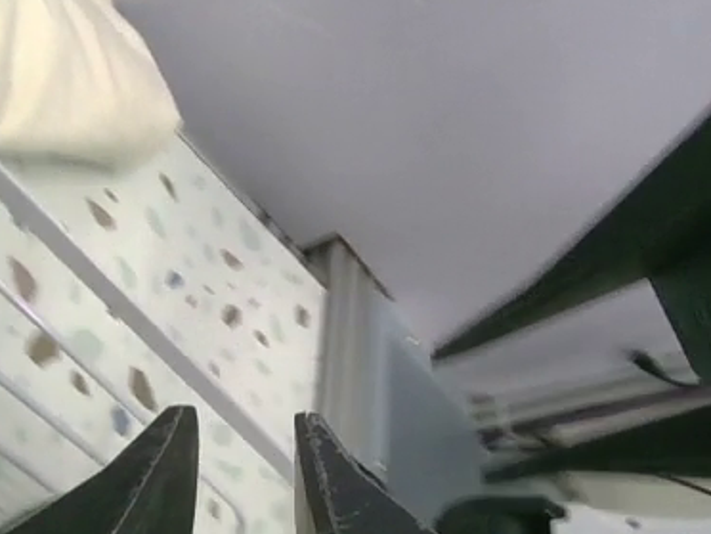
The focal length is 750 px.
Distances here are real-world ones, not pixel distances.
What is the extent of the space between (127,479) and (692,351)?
201 mm

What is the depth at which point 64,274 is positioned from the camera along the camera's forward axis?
0.370 m

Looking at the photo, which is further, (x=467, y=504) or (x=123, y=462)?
(x=467, y=504)

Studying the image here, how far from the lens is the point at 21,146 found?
1.068 feet

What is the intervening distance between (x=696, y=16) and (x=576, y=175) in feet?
0.463

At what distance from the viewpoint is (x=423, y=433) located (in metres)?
0.692

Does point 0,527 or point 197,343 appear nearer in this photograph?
point 0,527

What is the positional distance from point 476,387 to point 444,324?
11.3cm

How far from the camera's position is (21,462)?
310 mm

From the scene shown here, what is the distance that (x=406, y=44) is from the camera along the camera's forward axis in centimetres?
51.8

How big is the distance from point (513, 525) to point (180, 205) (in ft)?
0.924

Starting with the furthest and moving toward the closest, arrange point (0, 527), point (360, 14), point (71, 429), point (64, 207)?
1. point (360, 14)
2. point (64, 207)
3. point (71, 429)
4. point (0, 527)

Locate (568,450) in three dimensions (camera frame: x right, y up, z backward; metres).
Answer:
(0.059, -0.052, -0.213)

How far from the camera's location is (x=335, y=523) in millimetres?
88

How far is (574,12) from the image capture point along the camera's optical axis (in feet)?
1.630

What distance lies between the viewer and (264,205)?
0.627 m

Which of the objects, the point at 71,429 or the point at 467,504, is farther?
the point at 467,504

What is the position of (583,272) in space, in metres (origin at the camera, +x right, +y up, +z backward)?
(0.062, -0.002, -0.211)

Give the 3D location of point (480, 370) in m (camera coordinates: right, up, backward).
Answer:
(0.130, -0.109, -0.794)

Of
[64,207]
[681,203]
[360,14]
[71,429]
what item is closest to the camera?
[681,203]

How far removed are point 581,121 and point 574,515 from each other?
0.280 meters

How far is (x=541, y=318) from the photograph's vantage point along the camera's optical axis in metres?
0.221

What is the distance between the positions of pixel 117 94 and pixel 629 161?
0.383 meters
